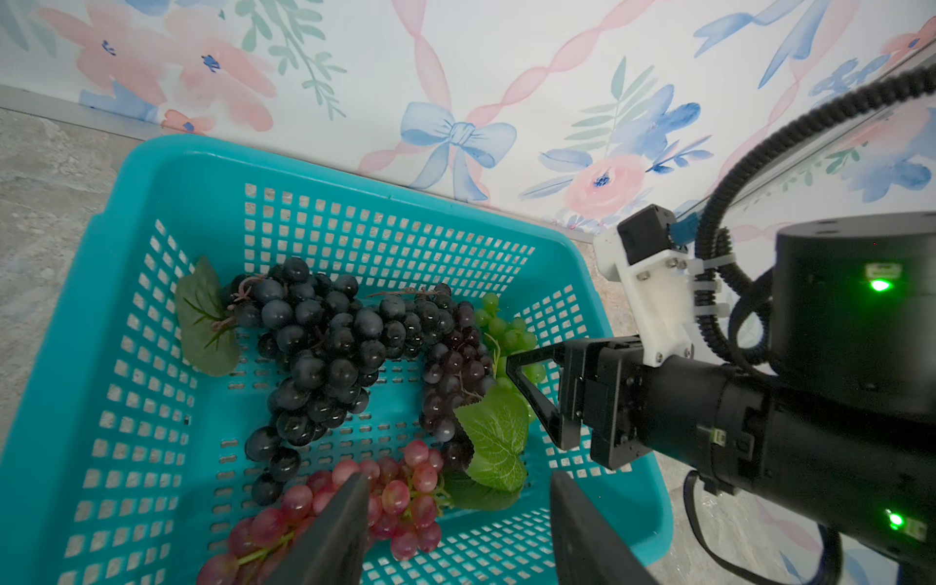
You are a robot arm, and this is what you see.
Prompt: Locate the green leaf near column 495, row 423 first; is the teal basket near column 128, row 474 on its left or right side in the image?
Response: left

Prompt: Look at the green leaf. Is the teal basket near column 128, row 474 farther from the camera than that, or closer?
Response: closer

